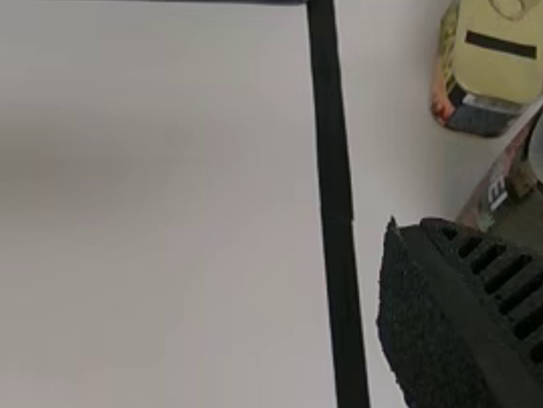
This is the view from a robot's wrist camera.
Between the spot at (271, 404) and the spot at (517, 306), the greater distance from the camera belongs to the spot at (271, 404).
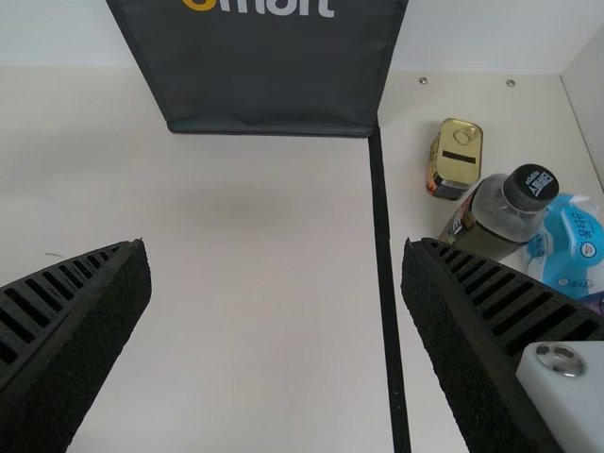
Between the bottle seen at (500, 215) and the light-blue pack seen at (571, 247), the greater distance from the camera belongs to the light-blue pack.
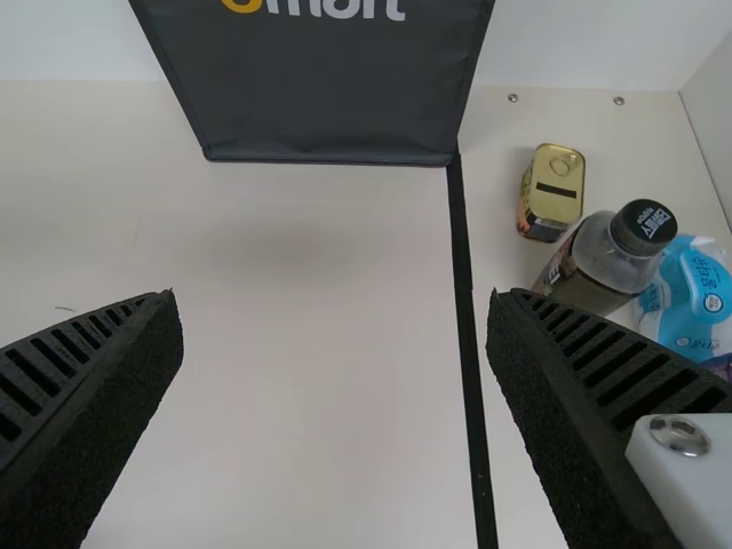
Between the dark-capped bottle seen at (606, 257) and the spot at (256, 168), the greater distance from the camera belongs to the spot at (256, 168).
